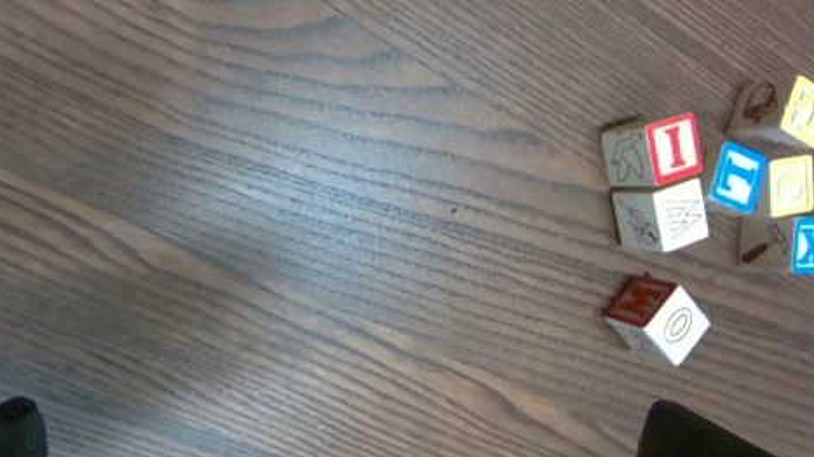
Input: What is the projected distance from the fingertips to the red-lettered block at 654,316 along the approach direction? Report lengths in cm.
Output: Still 15.8 cm.
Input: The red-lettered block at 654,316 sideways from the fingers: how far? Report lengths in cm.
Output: Just about 15.7 cm right.
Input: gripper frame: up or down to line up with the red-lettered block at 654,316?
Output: The gripper should go down.
